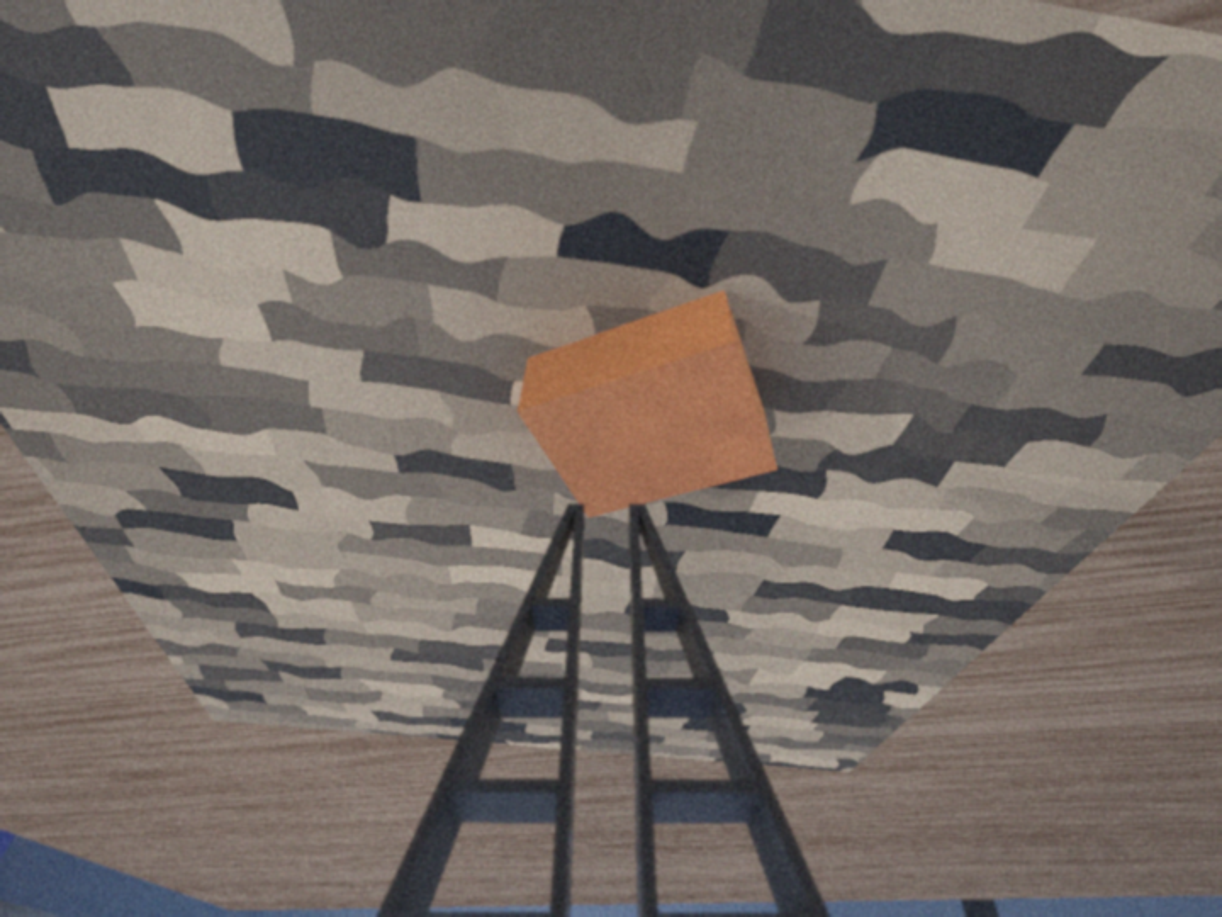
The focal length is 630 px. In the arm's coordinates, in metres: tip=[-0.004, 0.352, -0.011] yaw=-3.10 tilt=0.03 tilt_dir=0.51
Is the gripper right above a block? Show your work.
Block: pixel (649, 408)
Spot straight below the gripper: (609, 431)
Error right in the image ~ 0.007 m
Error up in the image ~ 0.007 m
Image right, in the arm's axes = (cos(yaw), sin(yaw)) = (cos(-3.10), sin(-3.10)) = (-0.999, -0.042)
Image up, in the arm's axes = (-sin(yaw), cos(yaw)) = (0.042, -0.999)
Move = error right * image right + error up * image up = 0.007 * (-0.999, -0.042) + 0.007 * (0.042, -0.999) = (-0.007, -0.007) m
Target = tip + move = (-0.004, 0.352) + (-0.007, -0.007) = (-0.011, 0.345) m
Distance to move = sqrt((-0.007)**2 + (-0.007)**2) = 0.010 m
Lined up (within 0.02 m)? 0.010 < 0.02, so yes
